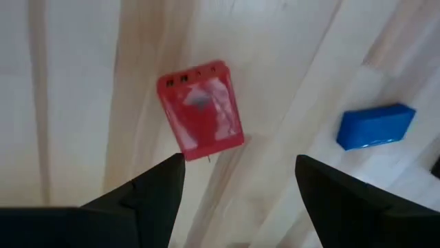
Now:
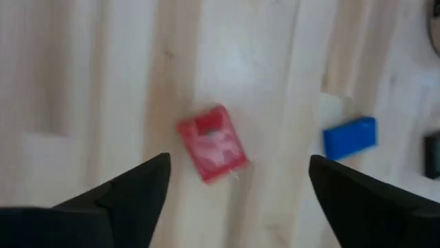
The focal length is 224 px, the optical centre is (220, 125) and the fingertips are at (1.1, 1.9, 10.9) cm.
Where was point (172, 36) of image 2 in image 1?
out of view
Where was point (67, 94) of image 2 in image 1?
out of view
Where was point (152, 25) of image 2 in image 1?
out of view
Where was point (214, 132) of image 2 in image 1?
[206, 100]
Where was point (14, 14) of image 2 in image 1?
out of view
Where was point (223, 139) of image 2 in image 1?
[216, 111]
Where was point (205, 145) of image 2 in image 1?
[190, 115]
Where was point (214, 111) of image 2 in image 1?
[211, 69]
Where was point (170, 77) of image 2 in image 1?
[158, 12]
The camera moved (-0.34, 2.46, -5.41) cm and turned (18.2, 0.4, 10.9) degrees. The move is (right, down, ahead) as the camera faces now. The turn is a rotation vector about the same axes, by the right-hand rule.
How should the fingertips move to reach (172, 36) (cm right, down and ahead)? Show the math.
Same point in image 1: out of view, so can't triangulate
Depth by eye ≈ 19.1 cm
Right of the camera = (x − centre x) × depth / focal length = (172 − 220) × 19.1 / 224 = -4.1 cm
Down from the camera = (y − centre y) × depth / focal length = (36 − 125) × 19.1 / 224 = -7.6 cm
Offset = (right, down, depth) − fingertips = (-4.1, -7.6, 19.1) − (1.1, 1.9, 10.9) = (-5.2, -9.5, 8.2) cm
Between the fingers? no
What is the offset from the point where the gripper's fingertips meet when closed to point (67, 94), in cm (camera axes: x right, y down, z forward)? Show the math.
Same point in image 1: out of view, so can't triangulate
Depth by eye ≈ 17.8 cm
Right of the camera ≈ -12.3 cm
Down from the camera ≈ -2.4 cm
Offset = (right, down, depth) − fingertips = (-12.3, -2.4, 17.8) − (1.1, 1.9, 10.9) = (-13.4, -4.3, 6.9) cm
Between the fingers? no
